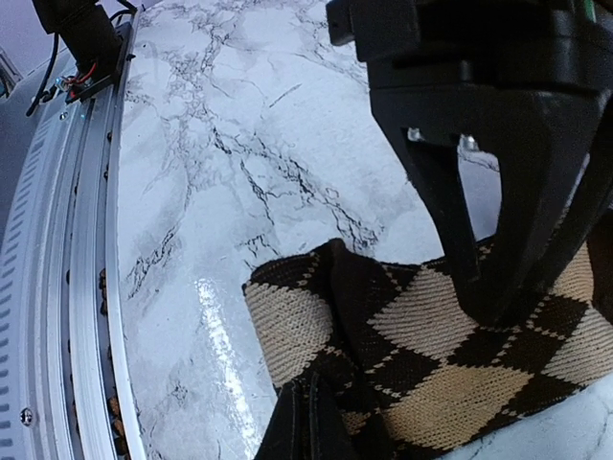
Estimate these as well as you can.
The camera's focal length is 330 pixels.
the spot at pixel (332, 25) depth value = 8 centimetres
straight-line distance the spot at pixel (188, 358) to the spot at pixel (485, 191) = 15 centimetres
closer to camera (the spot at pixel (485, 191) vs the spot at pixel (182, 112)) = the spot at pixel (485, 191)
